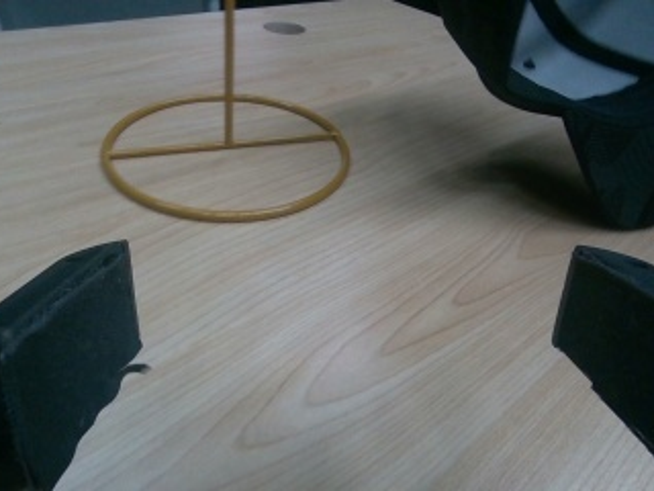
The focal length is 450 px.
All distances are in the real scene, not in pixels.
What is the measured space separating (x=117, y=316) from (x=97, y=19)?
1841 millimetres

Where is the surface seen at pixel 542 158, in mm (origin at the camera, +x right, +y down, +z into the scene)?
(161, -65, 340)

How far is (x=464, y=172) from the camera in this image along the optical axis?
12.22 inches

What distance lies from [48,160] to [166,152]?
70 mm

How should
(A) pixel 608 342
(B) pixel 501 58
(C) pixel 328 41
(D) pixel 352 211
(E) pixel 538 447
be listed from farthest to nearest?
(C) pixel 328 41 → (D) pixel 352 211 → (B) pixel 501 58 → (E) pixel 538 447 → (A) pixel 608 342

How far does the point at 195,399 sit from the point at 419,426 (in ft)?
0.272

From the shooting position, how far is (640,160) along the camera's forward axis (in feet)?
0.839

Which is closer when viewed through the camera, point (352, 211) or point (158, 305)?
point (158, 305)

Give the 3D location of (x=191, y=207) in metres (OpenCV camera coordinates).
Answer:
(-0.074, -0.020, 0.236)

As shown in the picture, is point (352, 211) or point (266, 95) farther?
point (266, 95)

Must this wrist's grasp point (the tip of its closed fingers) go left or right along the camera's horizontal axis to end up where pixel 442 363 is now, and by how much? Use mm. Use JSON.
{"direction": "right", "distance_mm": 44}

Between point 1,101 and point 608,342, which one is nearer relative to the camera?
point 608,342

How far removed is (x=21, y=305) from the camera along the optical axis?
6.2 cm

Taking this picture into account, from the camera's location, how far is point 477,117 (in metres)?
0.384

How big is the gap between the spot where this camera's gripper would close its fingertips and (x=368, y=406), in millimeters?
76

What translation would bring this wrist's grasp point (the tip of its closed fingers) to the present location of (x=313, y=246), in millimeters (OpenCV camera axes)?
(-11, -7, 118)

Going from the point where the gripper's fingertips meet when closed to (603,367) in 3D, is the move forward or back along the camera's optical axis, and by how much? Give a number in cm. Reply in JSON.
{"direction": "back", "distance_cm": 3.0}

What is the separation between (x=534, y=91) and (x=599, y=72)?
0.170 feet

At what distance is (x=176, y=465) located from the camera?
0.142 meters

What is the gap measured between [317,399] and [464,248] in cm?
12.6

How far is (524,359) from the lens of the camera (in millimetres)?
194

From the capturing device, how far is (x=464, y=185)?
0.298 meters

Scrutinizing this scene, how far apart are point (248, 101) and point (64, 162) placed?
149mm

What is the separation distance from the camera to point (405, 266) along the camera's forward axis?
0.229 meters

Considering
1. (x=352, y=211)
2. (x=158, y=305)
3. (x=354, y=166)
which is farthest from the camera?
(x=354, y=166)

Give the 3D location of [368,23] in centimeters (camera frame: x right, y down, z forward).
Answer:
(5.3, -28.6, 57.3)

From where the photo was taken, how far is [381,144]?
32.7cm
